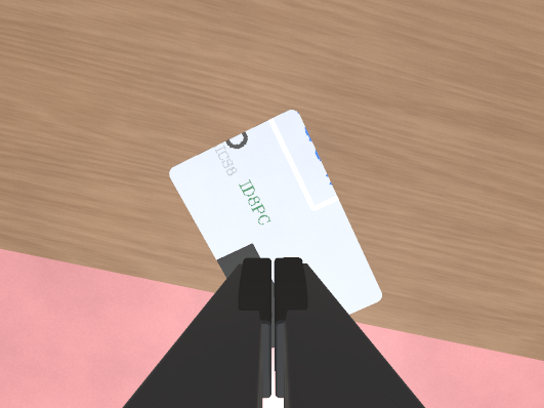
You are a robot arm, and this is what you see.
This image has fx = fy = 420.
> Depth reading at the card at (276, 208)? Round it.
~16 cm
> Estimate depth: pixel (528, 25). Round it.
~15 cm
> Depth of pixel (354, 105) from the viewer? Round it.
~15 cm
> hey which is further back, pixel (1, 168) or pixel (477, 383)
Pixel (477, 383)
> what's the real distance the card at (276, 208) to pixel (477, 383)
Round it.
~12 cm
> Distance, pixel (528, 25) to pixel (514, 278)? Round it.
~10 cm
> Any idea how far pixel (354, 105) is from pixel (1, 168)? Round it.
~13 cm
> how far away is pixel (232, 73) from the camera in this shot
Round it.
~15 cm
